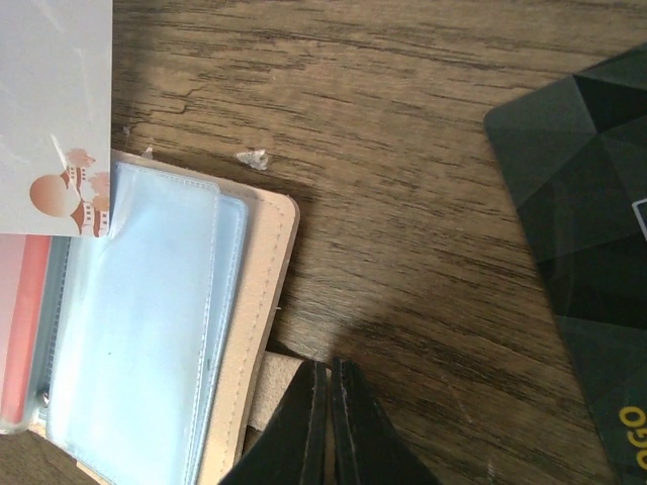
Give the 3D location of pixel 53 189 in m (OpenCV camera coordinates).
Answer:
(-0.072, -0.014, 0.105)

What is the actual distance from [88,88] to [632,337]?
0.460 ft

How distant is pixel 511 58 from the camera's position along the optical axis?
3.26 inches

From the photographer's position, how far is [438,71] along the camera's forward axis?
0.088 metres

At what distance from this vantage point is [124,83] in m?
0.123

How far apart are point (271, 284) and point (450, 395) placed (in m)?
0.049

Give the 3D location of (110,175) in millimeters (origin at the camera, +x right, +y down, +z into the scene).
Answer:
(-64, -20, 118)

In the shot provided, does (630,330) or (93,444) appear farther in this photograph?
(93,444)

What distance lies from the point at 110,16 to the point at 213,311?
3.33 inches

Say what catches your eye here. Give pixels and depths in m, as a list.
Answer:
- red card (20, 323): 0.118 m

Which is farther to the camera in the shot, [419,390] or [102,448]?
[102,448]

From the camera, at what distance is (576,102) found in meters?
0.078

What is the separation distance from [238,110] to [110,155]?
0.131 feet

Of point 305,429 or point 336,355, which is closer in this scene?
point 305,429

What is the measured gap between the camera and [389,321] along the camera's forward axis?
0.094m

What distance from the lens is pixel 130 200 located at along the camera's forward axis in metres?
0.115

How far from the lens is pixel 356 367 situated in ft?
0.288

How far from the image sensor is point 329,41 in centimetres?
9.8
